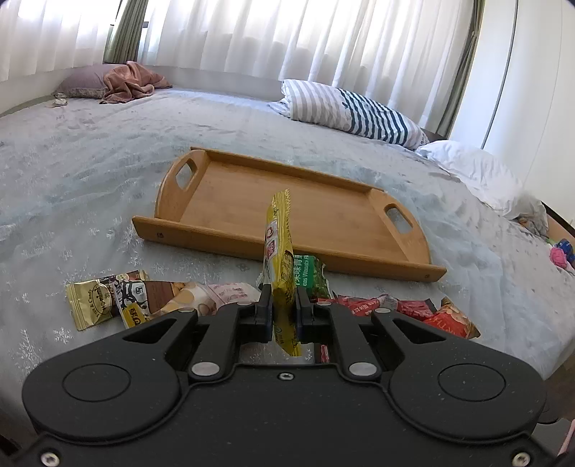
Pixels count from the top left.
I'd like the distance from the camera to the tray at column 223, row 237. Roughly is fine.
=> 25 centimetres.
I'd like the distance from the camera to the yellow pack at column 279, row 252. Roughly is fine.
=> 13 centimetres.
I'd like the distance from the camera to pixel column 398, row 146. Roughly is fine.
=> 129 centimetres.
I'd like the distance from the camera to pixel column 99, row 180. Roughly is fine.
=> 29 centimetres.
I'd like the distance from the camera to pixel column 157, row 37. Roughly is fine.
=> 123 centimetres.
I'd like the distance from the camera to pixel column 327, row 325. Roughly is fine.
=> 10 centimetres.
What is the direct line distance between the yellow pack at column 279, row 252 and pixel column 421, row 106? Roughly is fine.
=> 200 centimetres.
what is distance of pixel column 228, row 286 to the camera
Roughly is fine.
=> 20 centimetres.
